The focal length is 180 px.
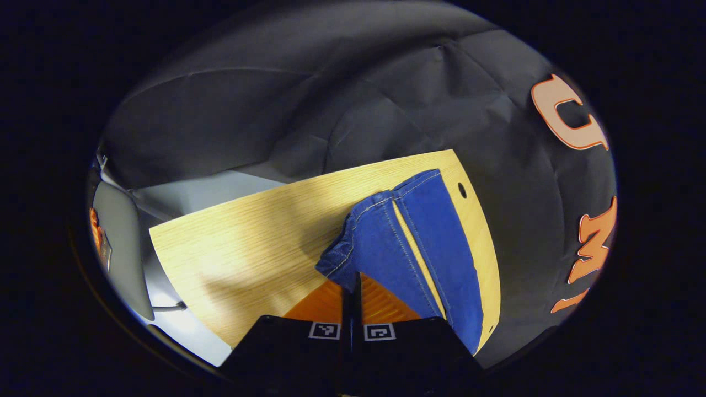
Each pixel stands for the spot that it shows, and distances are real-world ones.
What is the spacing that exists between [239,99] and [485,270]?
3.210ft

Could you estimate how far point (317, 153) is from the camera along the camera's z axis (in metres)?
0.715

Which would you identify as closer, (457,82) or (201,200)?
(457,82)

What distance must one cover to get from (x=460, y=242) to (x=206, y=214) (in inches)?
18.35

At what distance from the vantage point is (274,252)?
0.153m

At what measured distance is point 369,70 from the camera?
1.277 ft

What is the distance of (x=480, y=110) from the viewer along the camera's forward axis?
0.405 metres

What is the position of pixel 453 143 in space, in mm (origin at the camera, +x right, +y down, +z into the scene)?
(386, -251, 559)

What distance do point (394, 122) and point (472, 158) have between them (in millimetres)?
332

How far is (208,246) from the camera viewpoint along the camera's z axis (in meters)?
0.117

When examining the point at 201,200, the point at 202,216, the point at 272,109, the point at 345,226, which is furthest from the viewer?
the point at 201,200

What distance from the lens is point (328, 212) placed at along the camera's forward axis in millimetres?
203

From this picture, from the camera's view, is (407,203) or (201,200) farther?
(201,200)

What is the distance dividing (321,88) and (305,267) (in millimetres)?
528

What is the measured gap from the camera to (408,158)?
349 millimetres

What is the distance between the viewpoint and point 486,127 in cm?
42.4

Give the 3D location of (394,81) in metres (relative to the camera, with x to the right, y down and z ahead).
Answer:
(0.137, -0.443, 0.438)

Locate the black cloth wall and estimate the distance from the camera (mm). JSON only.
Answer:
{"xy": [309, 110], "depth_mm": 505}
